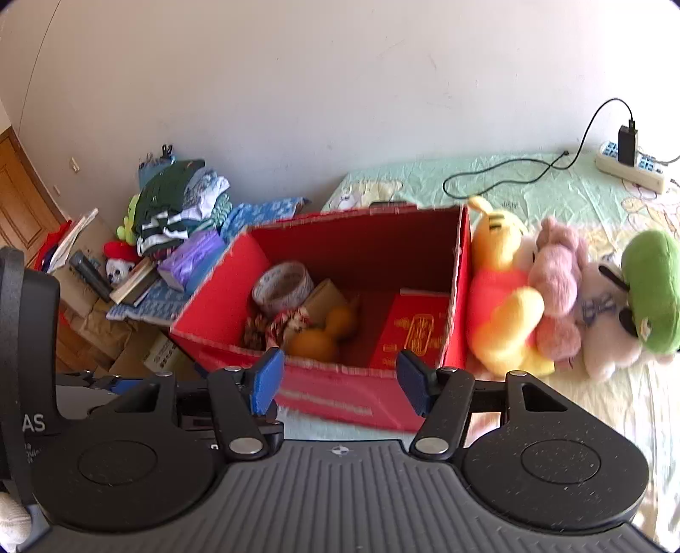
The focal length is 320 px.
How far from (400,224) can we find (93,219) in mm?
1169

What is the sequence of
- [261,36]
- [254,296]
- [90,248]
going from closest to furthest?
[254,296], [261,36], [90,248]

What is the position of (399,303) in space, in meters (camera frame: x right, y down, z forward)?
(0.060, 0.026, 0.334)

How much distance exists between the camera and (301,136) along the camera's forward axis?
27.18 inches

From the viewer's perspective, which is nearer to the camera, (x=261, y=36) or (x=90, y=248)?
(x=261, y=36)

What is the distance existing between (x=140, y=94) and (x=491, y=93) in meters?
0.941

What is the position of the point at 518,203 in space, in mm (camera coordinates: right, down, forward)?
(286, -122, 449)

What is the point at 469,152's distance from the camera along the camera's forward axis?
60.4 centimetres

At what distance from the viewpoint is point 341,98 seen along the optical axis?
598 millimetres

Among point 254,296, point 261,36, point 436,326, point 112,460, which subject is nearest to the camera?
point 112,460

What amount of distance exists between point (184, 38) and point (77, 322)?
103.0 cm

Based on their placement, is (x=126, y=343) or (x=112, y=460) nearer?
(x=112, y=460)

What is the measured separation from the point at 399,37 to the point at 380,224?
0.433m

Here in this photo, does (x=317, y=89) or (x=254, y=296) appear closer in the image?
(x=254, y=296)

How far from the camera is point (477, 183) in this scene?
0.531 meters

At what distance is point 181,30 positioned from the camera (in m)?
0.529

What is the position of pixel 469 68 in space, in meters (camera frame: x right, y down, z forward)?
(0.243, -0.403, 0.475)

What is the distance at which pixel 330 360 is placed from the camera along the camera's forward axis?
320 mm

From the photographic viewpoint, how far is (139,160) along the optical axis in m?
0.879

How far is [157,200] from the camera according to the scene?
64.3 cm

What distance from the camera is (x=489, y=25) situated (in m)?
0.393

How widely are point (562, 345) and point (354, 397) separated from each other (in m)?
0.181

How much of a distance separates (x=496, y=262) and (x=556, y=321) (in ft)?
0.245
